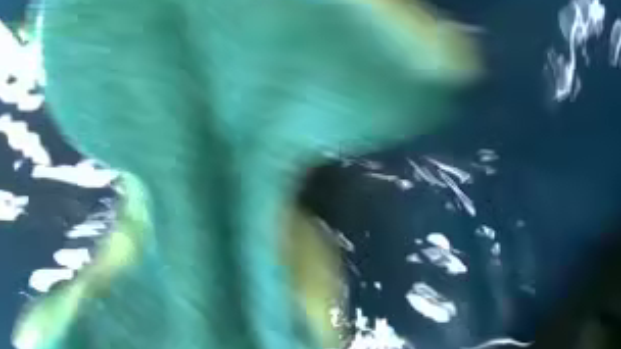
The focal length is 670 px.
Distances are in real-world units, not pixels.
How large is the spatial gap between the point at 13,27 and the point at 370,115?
76mm

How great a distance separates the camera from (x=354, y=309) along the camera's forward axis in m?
0.17

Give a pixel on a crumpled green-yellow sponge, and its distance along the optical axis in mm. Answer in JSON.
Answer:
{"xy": [203, 152], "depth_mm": 106}

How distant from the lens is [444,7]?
0.416 feet

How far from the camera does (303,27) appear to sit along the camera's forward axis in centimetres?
9.6

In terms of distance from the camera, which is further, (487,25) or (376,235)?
(376,235)

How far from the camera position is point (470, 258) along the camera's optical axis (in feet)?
0.52

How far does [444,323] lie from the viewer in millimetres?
168

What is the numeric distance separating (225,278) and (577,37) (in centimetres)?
8.1

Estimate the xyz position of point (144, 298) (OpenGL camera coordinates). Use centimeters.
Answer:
(-3.1, -2.3, -12.3)

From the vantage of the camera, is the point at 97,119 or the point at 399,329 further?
the point at 399,329

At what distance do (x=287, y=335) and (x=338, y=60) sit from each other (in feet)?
0.18

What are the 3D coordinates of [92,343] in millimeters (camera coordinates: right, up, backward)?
(-43, -33, -130)

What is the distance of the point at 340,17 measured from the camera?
0.10 metres

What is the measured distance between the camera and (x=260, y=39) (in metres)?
0.10

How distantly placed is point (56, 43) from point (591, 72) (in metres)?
0.10

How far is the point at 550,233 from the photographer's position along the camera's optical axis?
0.15 m

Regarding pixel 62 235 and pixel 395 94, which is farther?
pixel 62 235
